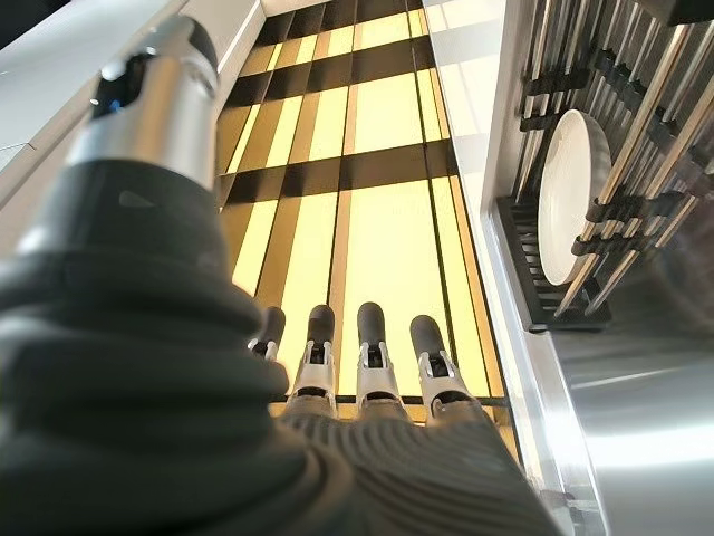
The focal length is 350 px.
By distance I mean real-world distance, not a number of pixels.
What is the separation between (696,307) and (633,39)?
285 mm

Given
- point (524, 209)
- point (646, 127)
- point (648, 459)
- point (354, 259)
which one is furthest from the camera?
point (354, 259)

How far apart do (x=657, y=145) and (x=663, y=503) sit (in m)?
0.32

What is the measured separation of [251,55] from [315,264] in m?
1.15

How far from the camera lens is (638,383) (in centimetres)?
37.7

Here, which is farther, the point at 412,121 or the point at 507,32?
the point at 412,121

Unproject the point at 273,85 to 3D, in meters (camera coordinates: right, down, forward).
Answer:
(-0.218, -0.591, 1.270)

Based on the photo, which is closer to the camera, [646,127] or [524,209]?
[646,127]

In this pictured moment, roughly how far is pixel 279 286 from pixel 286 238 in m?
0.14

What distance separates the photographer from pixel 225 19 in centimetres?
131.4

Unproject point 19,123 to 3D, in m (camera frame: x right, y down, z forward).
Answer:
(-0.585, -0.232, 0.654)

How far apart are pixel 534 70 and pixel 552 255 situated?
0.22 m

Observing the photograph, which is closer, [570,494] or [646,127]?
[646,127]

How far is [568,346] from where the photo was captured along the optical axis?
416mm

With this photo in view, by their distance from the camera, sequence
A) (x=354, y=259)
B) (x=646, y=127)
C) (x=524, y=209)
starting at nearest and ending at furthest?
(x=646, y=127) → (x=524, y=209) → (x=354, y=259)

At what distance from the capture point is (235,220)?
948 millimetres

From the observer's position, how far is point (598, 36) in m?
0.34

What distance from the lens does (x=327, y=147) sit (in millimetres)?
950

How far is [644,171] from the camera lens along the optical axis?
0.26m

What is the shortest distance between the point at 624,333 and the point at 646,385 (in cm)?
5.9

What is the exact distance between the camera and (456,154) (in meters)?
0.80

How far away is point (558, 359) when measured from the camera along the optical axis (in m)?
0.41

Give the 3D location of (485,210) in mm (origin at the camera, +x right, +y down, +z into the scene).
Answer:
(243, -60, 559)
